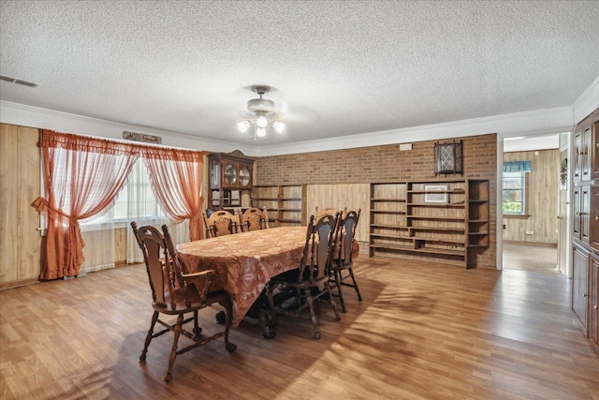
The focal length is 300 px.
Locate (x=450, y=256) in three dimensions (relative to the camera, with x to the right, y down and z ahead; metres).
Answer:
(2.61, 0.97, 5.11)

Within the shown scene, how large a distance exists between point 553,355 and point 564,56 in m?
2.46

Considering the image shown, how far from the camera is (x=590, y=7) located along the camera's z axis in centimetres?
187

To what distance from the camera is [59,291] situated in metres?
3.75

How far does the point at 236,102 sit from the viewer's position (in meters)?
3.83

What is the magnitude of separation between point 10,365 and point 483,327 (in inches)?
149

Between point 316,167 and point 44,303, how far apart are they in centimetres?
506

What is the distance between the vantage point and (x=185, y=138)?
5980 mm

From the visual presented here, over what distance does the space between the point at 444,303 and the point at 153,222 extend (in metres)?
4.94

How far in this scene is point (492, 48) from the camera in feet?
7.93

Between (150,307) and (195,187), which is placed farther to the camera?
(195,187)

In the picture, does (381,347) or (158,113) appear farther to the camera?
(158,113)

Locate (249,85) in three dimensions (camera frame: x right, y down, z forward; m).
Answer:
(-0.55, -1.25, 3.23)

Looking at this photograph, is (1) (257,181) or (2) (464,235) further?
(1) (257,181)

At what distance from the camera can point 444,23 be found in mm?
2074

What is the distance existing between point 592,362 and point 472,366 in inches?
35.3

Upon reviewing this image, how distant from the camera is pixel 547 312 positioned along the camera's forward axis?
3.01m

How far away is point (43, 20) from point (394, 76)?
2.88m

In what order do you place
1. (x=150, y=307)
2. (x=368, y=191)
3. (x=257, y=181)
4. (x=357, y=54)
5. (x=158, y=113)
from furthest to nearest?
(x=257, y=181) > (x=368, y=191) > (x=158, y=113) > (x=150, y=307) > (x=357, y=54)

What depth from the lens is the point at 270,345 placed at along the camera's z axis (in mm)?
2404

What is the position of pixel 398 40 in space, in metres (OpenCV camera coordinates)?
(0.77, -1.24, 2.29)

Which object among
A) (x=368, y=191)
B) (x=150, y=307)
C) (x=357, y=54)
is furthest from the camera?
(x=368, y=191)

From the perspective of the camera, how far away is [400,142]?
5.61m
